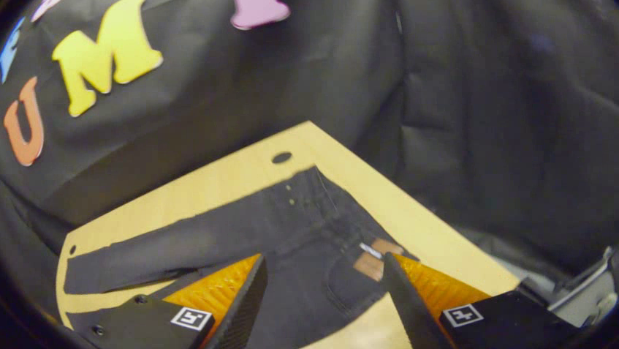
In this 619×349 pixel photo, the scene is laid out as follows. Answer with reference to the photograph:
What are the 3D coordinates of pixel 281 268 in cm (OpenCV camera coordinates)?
(-4.0, 15.0, 30.5)

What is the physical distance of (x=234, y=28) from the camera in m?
0.471

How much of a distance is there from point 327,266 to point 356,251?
4.5 centimetres

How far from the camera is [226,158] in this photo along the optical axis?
646mm

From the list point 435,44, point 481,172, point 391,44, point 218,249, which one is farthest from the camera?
point 481,172

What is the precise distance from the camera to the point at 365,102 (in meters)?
0.722

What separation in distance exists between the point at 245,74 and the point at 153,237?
19.29 inches

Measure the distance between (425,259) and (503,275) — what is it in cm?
11.4

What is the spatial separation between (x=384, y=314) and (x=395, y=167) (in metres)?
0.855

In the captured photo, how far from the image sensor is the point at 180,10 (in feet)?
1.254

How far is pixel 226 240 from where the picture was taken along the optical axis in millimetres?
362

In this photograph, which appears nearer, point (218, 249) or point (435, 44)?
point (218, 249)

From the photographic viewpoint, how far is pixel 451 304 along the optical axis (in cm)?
7.3

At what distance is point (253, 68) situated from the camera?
55.5 cm

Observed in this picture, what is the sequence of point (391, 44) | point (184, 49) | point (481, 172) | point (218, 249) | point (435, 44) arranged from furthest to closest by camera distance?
point (481, 172)
point (391, 44)
point (435, 44)
point (184, 49)
point (218, 249)

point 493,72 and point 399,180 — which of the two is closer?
point 493,72

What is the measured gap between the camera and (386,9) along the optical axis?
55.8 centimetres

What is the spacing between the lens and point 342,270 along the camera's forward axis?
0.280m

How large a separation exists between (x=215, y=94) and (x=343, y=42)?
41.2 cm

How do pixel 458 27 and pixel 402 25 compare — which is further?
pixel 402 25

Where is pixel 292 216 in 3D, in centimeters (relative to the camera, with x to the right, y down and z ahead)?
(-2.8, 7.8, 38.2)

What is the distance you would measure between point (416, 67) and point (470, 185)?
0.581 meters

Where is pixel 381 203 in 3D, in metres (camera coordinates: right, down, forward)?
(0.113, 0.052, 0.359)
